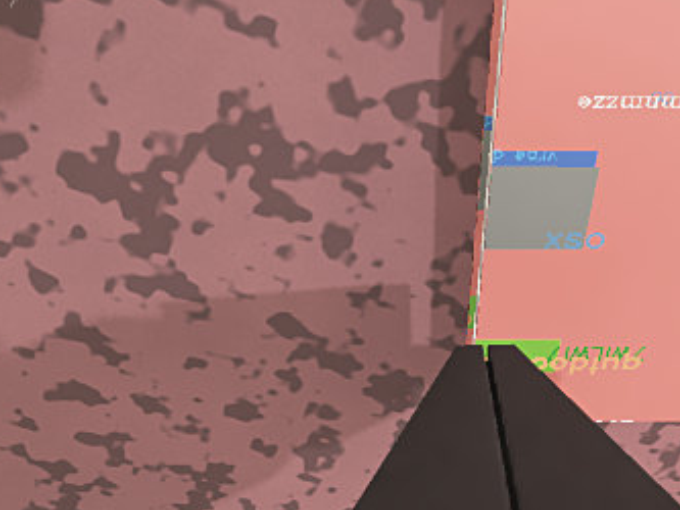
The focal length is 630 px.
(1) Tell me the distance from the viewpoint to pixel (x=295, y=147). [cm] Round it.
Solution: Looks like 13 centimetres.
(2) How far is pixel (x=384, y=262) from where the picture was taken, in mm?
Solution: Roughly 142 millimetres from the viewpoint.
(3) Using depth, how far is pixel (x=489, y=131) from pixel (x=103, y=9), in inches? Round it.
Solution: Looks like 3 inches.
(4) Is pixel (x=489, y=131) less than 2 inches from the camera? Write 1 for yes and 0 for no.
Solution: 0
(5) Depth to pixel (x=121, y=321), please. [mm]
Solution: Depth: 159 millimetres.
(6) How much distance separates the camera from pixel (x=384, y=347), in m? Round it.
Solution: Close to 0.16 metres.
